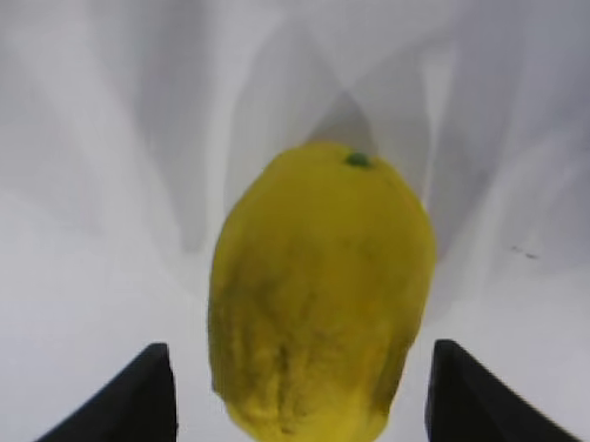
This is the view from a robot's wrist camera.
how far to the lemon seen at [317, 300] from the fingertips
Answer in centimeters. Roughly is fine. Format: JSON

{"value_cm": 3}

